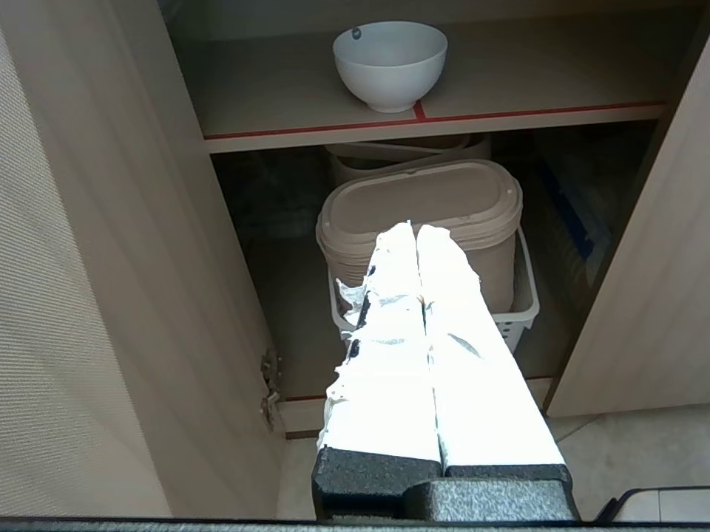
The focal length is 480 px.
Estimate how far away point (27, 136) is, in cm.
23.2
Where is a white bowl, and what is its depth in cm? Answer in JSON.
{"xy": [389, 52], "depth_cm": 53.0}
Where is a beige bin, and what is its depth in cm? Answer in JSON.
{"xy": [461, 196], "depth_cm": 55.0}
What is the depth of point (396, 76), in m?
0.46
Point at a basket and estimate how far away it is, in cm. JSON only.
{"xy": [513, 322], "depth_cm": 59.9}
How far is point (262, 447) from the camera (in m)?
0.60
